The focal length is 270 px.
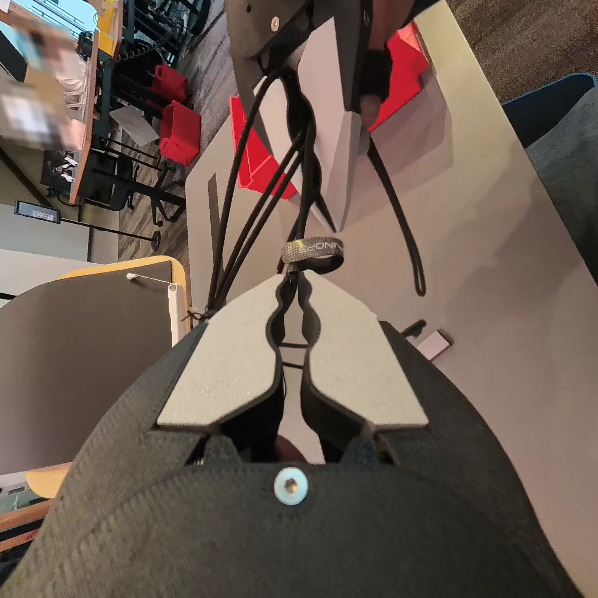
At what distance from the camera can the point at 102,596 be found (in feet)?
0.123

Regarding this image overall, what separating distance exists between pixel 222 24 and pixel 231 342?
3579 mm

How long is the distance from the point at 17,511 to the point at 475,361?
298.1 cm

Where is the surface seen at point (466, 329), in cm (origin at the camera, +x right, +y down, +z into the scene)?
(18.1, 3.3, 29.7)

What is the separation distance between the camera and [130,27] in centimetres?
247.1

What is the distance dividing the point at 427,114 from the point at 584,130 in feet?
0.516

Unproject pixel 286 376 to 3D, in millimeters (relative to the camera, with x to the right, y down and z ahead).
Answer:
(-23, 137, 483)

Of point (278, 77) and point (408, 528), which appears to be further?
point (278, 77)

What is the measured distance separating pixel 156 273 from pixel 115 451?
18.09 inches

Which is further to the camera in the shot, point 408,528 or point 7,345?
point 7,345

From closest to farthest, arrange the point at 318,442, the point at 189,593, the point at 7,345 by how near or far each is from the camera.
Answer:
1. the point at 189,593
2. the point at 318,442
3. the point at 7,345

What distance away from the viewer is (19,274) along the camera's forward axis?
11.785 feet

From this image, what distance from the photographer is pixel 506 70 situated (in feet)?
2.929

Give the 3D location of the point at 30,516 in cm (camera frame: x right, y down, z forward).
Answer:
(-180.0, 145.9, 177.8)

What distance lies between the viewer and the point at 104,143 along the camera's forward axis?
2.039 m

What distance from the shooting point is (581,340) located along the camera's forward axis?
9.36 inches

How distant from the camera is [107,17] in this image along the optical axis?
251.1 cm

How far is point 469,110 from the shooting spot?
31.5 cm

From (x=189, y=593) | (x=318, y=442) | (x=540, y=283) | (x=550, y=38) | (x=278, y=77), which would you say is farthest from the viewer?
(x=550, y=38)

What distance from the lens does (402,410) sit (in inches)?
2.62

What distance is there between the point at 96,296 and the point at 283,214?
358 millimetres

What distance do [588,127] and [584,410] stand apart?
27.9 centimetres
